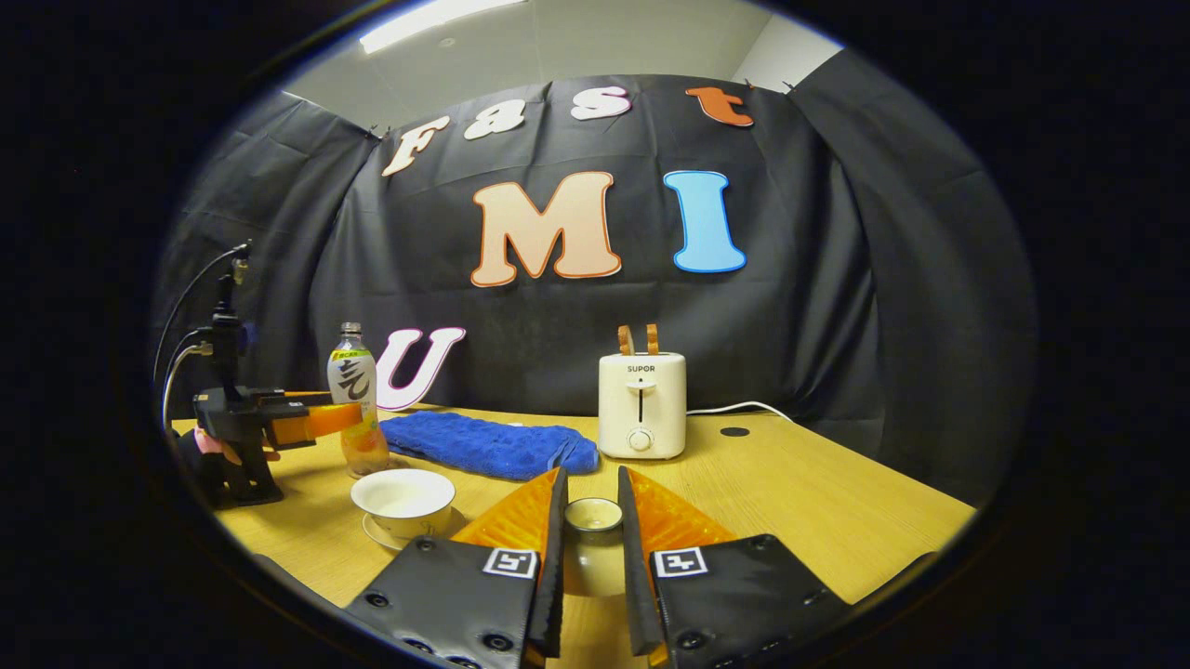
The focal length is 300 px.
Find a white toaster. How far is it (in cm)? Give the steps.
Position in the image: (642, 379)
Edges: (599, 405), (685, 405)
Span in the image = 685 - 599 = 86 px
Actual span ≈ 12.8 cm
Depth = focal length * actual span / span in the image = 300 * 12.8 / 86 = 44.7 cm
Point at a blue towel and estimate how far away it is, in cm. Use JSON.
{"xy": [506, 452], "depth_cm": 37.9}
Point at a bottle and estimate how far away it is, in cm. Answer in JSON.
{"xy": [353, 363], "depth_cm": 27.4}
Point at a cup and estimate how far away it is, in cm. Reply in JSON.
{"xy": [592, 532], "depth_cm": 9.4}
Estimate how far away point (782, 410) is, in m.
0.65
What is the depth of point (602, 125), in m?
0.69
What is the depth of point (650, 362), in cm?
41.1
